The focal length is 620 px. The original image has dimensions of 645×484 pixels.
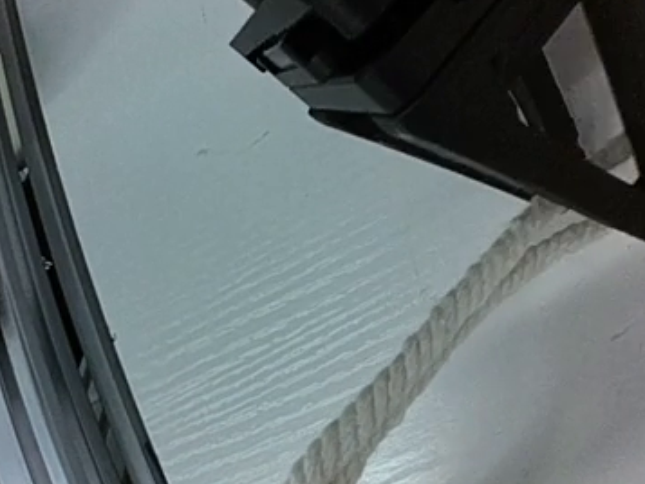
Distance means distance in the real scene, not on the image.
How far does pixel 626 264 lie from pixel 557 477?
6.5 cm

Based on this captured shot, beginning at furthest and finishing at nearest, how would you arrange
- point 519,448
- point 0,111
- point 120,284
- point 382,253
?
1. point 0,111
2. point 120,284
3. point 382,253
4. point 519,448

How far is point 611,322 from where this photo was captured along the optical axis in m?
0.167

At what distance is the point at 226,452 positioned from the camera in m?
0.200

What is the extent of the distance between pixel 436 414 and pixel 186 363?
0.286 ft

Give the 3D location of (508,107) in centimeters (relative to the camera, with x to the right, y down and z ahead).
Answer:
(3.1, -2.3, 10.0)

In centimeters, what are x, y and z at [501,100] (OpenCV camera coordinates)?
(3.0, -2.3, 9.9)

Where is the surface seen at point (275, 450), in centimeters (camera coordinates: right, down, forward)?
(-1.5, 6.8, 19.4)

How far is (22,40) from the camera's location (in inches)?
10.47

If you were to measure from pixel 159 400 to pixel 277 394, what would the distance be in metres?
0.046

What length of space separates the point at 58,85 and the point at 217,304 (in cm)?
12.9

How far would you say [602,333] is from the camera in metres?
0.167

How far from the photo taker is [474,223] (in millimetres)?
185

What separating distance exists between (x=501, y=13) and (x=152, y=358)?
171mm

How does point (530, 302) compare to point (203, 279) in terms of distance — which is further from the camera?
point (203, 279)

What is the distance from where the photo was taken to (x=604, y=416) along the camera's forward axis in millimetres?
163

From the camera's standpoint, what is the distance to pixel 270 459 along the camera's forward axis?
194 millimetres

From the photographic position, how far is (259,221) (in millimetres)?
209

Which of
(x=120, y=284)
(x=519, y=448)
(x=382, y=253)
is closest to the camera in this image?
(x=519, y=448)

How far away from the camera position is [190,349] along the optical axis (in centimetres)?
21.0

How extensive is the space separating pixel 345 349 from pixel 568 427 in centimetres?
7.2

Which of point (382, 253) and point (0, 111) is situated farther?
point (0, 111)
